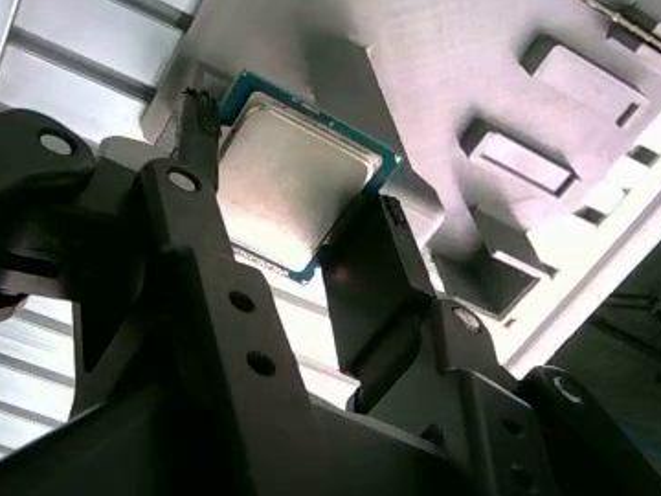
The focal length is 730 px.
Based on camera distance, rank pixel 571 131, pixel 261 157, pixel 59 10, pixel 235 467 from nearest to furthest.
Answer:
pixel 235 467
pixel 261 157
pixel 59 10
pixel 571 131

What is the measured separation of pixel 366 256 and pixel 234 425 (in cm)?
8.0

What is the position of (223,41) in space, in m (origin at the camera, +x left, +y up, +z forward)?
(0.049, 0.095, 0.328)

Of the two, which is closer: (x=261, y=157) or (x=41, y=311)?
(x=261, y=157)

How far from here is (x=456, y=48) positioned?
0.342m

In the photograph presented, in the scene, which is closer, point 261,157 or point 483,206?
point 261,157

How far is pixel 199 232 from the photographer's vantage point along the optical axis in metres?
0.099

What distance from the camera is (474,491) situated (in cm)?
8.5

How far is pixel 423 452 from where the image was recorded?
0.091m

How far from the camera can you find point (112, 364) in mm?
97

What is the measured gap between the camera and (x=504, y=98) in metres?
0.358

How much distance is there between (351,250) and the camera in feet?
0.501

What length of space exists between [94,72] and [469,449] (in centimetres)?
29.5

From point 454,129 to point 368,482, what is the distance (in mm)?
301

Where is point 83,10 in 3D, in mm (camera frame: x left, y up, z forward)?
(112, 109, 316)

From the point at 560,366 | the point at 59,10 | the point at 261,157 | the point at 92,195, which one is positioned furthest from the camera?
the point at 560,366

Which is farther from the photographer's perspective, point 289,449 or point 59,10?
point 59,10

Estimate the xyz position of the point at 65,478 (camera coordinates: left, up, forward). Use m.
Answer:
(0.024, -0.021, 0.063)

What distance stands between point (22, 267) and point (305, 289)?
1.052 ft

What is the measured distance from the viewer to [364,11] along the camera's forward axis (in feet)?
1.075

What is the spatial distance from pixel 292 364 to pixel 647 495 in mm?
55

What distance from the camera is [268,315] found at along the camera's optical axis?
8.9cm

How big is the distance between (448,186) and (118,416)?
1.063 feet
